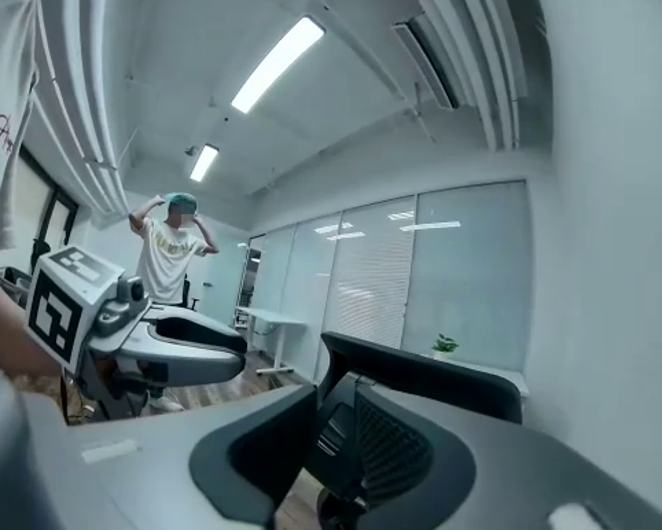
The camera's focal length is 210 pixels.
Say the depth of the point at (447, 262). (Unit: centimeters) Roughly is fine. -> 193
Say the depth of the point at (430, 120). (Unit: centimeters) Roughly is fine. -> 243
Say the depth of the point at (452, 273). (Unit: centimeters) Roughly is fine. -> 187
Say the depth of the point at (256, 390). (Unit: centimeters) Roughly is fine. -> 215
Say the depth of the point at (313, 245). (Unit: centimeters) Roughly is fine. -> 341
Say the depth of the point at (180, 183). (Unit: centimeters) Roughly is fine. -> 415
